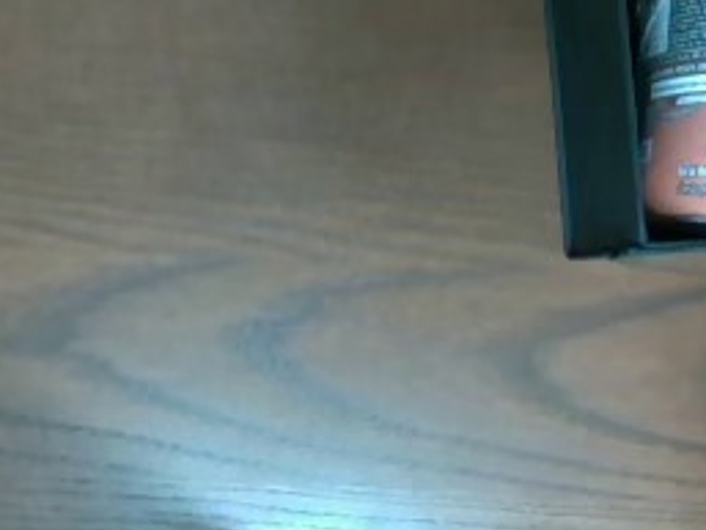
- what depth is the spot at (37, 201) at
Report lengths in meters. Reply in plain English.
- The spot at (37, 201) has a depth from the camera of 0.380 m.
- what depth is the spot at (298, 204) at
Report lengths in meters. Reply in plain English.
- The spot at (298, 204) has a depth from the camera of 0.384 m.
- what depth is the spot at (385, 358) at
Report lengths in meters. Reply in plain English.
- The spot at (385, 358) has a depth from the camera of 0.383 m.
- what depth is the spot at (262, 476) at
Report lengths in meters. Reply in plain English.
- The spot at (262, 476) has a depth from the camera of 0.380 m.
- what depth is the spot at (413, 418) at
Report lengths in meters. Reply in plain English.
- The spot at (413, 418) has a depth from the camera of 0.383 m.
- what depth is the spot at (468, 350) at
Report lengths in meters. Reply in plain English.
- The spot at (468, 350) has a depth from the camera of 0.385 m.
